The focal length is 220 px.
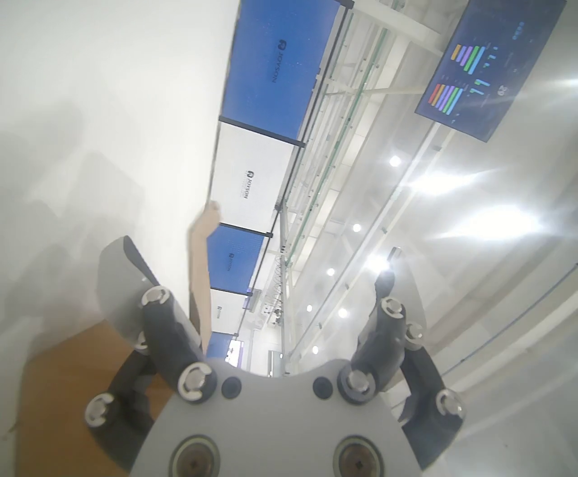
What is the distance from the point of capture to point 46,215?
0.300 ft

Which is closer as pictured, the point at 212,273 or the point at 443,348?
the point at 212,273

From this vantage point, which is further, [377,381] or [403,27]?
[403,27]

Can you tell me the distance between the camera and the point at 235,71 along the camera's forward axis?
2359 mm

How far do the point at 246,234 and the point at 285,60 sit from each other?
89.37 inches

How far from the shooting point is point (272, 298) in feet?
23.15

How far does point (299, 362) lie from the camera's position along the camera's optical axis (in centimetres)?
664.1

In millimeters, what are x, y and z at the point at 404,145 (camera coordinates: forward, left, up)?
(4334, -2530, 1902)

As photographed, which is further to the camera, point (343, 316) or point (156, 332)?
point (343, 316)

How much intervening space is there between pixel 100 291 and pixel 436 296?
5652mm

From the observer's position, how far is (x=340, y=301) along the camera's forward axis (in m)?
5.72

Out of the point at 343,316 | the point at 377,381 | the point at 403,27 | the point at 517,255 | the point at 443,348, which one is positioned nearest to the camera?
the point at 377,381

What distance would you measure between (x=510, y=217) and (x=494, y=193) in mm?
466

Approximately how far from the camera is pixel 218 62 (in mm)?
292

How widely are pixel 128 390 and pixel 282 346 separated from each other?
24.273 feet

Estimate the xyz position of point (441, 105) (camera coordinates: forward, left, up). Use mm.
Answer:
(2266, -1781, 1471)

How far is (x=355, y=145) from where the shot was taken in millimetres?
5361

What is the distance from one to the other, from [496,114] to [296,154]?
2.28 m

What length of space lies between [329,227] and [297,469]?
255.86 inches

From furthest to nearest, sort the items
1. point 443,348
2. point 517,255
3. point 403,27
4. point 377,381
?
point 443,348 > point 517,255 > point 403,27 > point 377,381

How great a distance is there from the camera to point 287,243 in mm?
6960

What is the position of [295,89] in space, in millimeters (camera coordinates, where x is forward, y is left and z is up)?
(2359, -158, 1652)

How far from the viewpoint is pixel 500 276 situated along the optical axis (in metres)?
3.69
